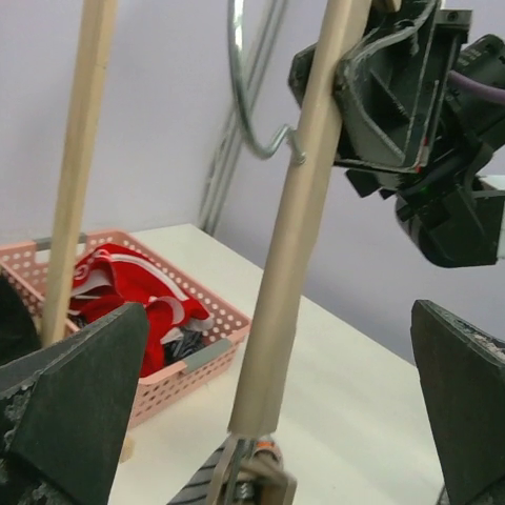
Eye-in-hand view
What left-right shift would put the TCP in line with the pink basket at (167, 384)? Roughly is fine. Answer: 13 cm left
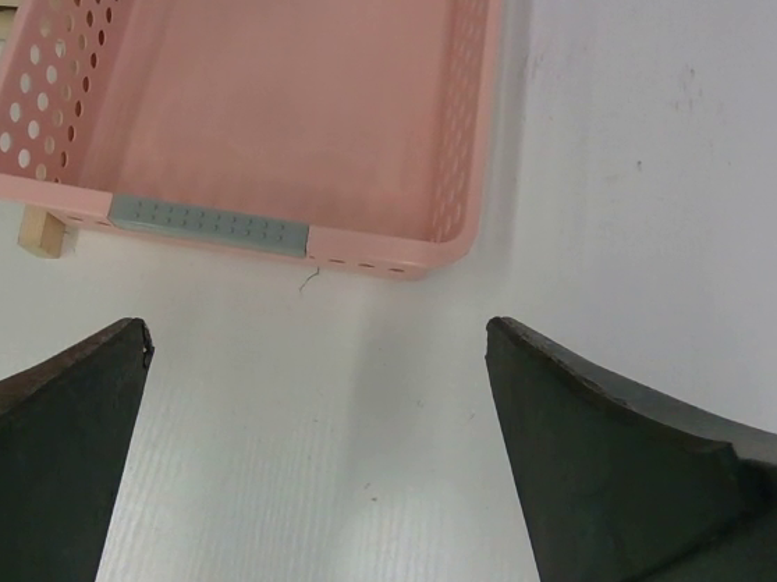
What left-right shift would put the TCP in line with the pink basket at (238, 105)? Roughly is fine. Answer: 4 cm left
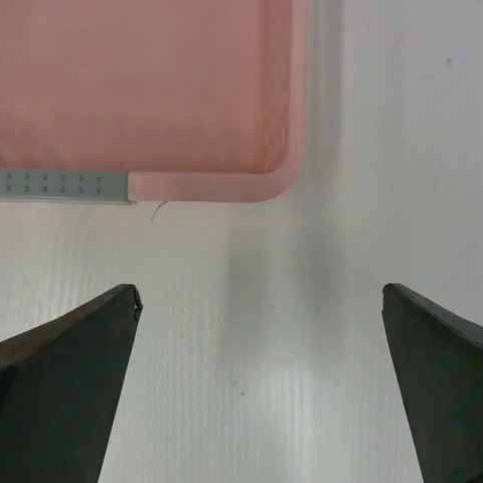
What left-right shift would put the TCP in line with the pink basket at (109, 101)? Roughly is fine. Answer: 8 cm left
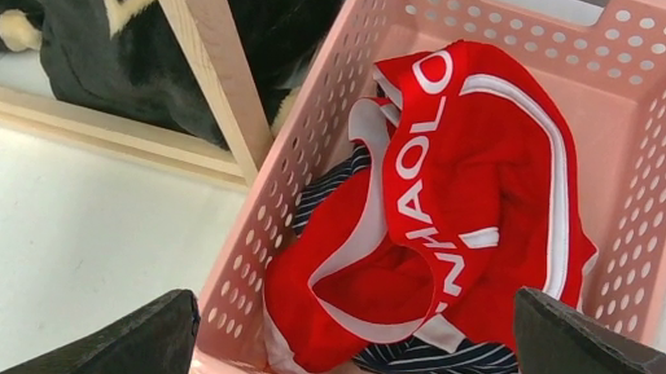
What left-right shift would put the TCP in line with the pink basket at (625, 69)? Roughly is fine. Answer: 18 cm right
